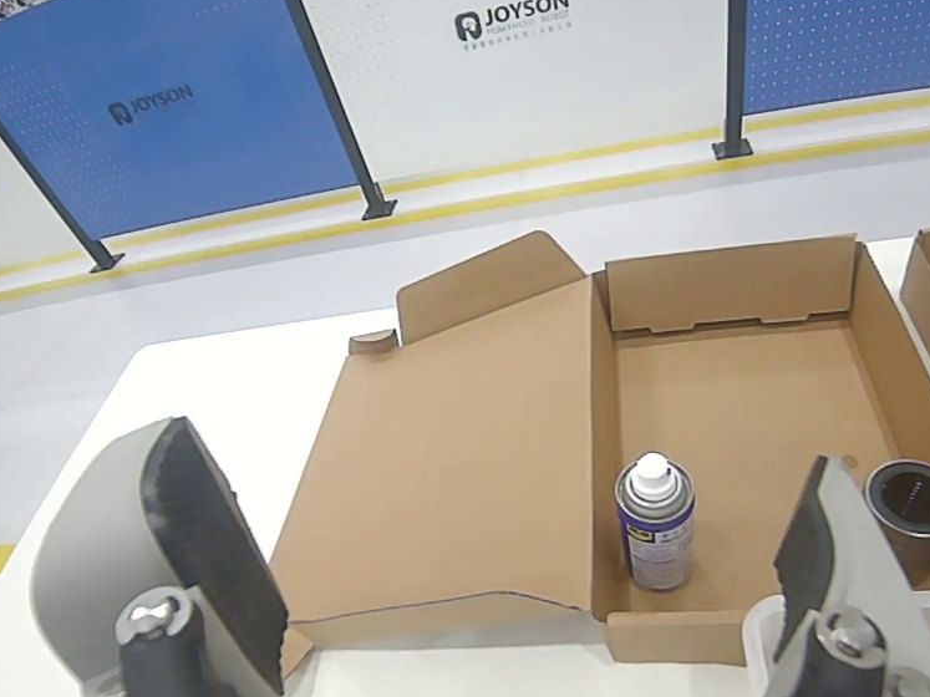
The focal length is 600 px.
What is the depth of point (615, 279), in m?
0.517
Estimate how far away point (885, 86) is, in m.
2.113
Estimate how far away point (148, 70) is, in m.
2.217
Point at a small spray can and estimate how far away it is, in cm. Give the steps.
Position in the image: (660, 528)
Opposite edges: (618, 521), (695, 521)
Span in pixels = 695 − 618 = 77 px
True span ≈ 4.3 cm
Distance from the camera = focal length × true span / span in pixels = 600 × 4.3 / 77 = 33.5 cm
